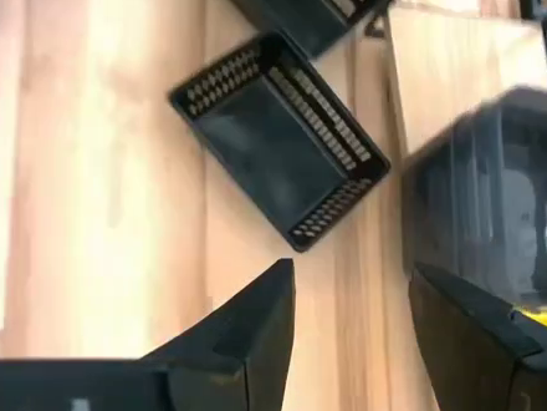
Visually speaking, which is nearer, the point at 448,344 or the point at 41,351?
the point at 448,344

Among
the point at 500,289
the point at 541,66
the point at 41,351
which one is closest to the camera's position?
the point at 500,289

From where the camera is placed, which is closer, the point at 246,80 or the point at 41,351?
the point at 41,351

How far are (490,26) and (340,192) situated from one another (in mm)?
247

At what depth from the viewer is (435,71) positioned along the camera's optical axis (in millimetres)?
378

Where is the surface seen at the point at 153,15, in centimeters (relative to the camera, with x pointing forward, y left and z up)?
(35.7, 10.2, 16.3)

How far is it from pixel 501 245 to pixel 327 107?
0.607ft

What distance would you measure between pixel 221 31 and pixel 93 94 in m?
0.123

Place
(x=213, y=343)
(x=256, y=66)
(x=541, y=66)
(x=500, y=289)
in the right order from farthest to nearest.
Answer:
(x=541, y=66)
(x=256, y=66)
(x=500, y=289)
(x=213, y=343)

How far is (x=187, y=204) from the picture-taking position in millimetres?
343

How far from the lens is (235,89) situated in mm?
358

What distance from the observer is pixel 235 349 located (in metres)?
0.061

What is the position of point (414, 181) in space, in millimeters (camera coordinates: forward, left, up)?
(331, -121, 21)

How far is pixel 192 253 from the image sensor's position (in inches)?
13.36

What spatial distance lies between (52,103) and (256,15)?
18.0 cm

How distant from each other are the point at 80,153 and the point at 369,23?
0.303 m

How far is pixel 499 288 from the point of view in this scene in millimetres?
228

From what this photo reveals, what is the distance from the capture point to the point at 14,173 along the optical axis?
31.6 cm

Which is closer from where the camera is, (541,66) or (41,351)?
(41,351)

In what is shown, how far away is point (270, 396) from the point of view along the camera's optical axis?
0.247 feet

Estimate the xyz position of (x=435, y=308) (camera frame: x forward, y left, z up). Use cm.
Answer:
(8.2, -3.5, -2.2)

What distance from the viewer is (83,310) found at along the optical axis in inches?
12.44

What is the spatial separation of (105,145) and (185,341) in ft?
0.990
